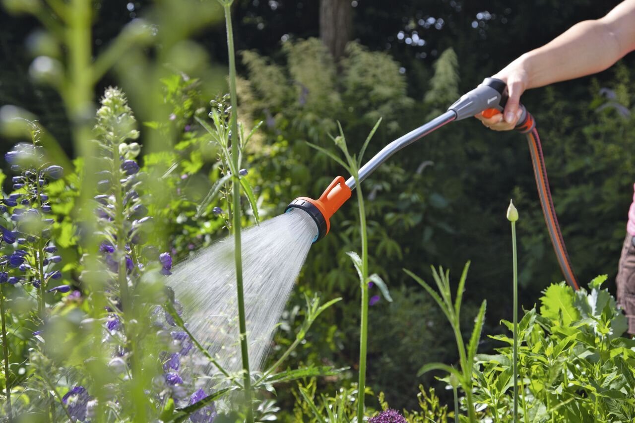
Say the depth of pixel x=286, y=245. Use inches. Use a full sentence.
Pixel x=286, y=245 is at a depth of 55.3 inches.
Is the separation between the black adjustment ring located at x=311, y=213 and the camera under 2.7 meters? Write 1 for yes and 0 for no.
1
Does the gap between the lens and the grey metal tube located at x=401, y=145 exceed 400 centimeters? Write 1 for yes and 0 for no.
0
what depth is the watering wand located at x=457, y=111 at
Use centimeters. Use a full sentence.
From where the picture was taken, the watering wand located at x=457, y=111 is about 174.3 centimeters away.
